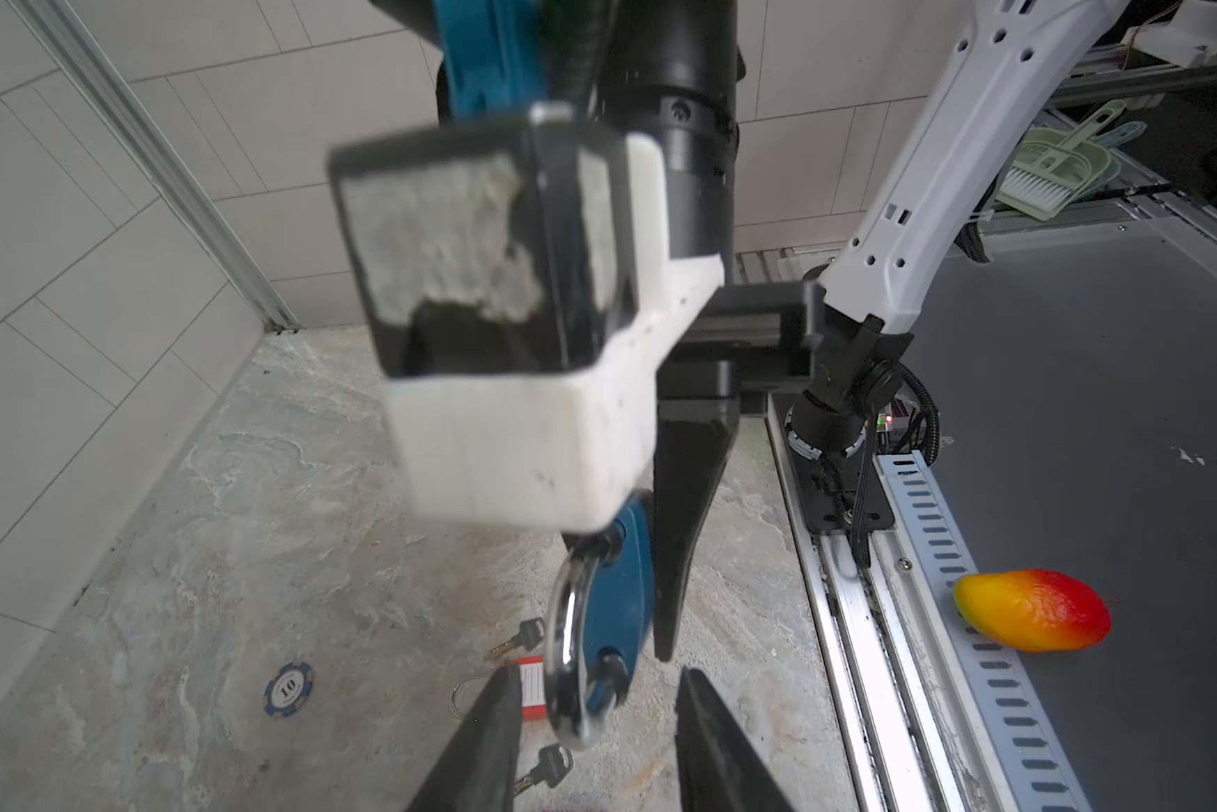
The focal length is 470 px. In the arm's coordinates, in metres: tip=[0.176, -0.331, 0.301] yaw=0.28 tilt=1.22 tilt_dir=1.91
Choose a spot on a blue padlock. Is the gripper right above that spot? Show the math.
Blue padlock: pixel (619, 598)
Going straight down, the gripper lands at: (591, 690)
Gap right in the picture ~ 0.005 m
Gap up in the picture ~ 0.024 m
Picture right, in the arm's axes = (cos(yaw), sin(yaw)) = (cos(0.28), sin(0.28)) = (0.961, 0.276)
Picture up, in the arm's axes = (-sin(yaw), cos(yaw)) = (-0.276, 0.961)
Move = gap right * picture right + gap up * picture up = 0.005 * (0.961, 0.276) + 0.024 * (-0.276, 0.961) = (-0.002, 0.024) m
Goal = tip + move = (0.176, -0.331) + (-0.002, 0.024) = (0.174, -0.307) m
Distance to move = sqrt((-0.002)**2 + 0.024**2) = 0.024 m
Lined up (within 0.02 m)? 0.024 >= 0.02, so no
